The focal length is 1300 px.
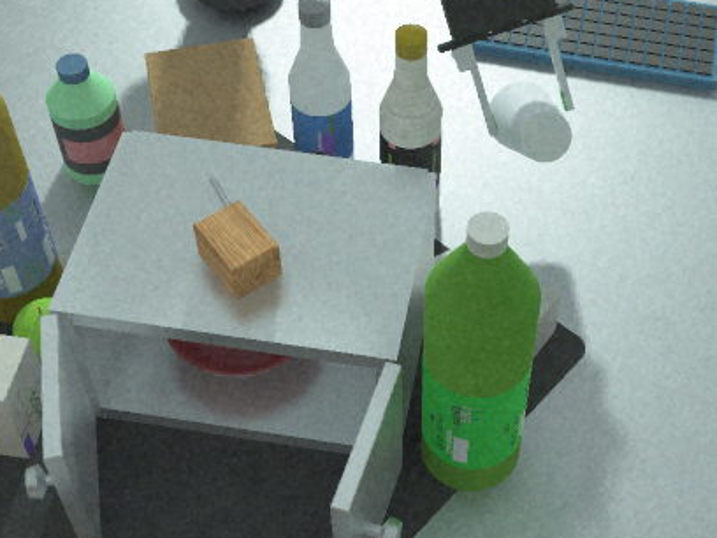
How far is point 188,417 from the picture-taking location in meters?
1.166

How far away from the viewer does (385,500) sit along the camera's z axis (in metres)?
1.101

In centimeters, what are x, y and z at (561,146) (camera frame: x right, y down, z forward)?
(18.5, -11.1, 117.6)

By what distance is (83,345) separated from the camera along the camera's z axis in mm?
1105

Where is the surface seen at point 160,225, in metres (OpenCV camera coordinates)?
(-0.166, -0.036, 1.110)

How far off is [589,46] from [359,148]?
291 mm

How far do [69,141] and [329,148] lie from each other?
0.850 feet

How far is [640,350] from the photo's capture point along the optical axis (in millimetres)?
1215

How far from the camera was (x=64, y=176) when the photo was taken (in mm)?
1366

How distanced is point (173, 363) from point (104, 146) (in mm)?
255

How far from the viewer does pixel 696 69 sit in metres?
1.417

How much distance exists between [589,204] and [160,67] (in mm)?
457

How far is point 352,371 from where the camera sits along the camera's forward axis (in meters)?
1.190

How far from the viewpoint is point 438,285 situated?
956 millimetres

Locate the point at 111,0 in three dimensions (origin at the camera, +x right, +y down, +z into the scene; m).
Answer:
(-0.287, -0.312, 1.529)

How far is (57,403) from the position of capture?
100.7cm
